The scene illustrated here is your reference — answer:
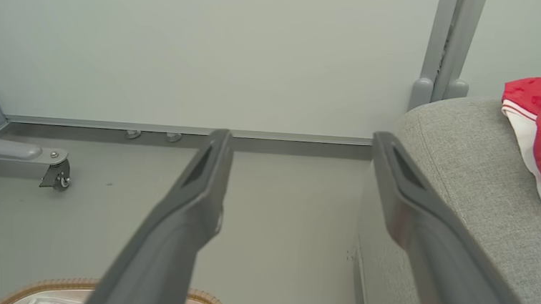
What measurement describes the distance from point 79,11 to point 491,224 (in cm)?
77.1

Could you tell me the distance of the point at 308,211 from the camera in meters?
0.735

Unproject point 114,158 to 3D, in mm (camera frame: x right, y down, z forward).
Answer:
(-386, 15, 883)

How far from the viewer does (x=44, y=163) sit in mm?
769

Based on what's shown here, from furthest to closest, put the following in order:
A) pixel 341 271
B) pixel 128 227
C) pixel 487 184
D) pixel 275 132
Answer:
pixel 275 132
pixel 128 227
pixel 341 271
pixel 487 184

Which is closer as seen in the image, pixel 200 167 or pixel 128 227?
pixel 200 167

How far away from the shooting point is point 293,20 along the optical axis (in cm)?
64.4

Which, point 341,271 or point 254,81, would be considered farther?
point 254,81

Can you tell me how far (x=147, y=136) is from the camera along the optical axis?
949 mm

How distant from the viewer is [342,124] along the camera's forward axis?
0.767m

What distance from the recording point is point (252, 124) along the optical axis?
0.800 metres

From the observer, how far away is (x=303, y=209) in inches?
29.06

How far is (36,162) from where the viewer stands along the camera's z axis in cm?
76.1

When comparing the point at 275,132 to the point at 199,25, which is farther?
the point at 275,132

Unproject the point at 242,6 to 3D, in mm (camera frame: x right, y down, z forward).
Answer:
(-51, -270, 642)

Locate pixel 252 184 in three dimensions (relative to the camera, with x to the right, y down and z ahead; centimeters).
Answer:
(-4.0, 7.2, 80.5)

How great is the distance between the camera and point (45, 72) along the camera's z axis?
79.1cm

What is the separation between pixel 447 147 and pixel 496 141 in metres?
0.045

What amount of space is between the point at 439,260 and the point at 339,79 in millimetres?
667

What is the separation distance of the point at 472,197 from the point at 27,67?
0.899 m

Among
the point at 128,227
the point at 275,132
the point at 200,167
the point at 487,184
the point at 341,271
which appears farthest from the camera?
the point at 275,132

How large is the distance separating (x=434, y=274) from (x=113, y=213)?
772 millimetres

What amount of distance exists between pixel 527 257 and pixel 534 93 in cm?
20.4
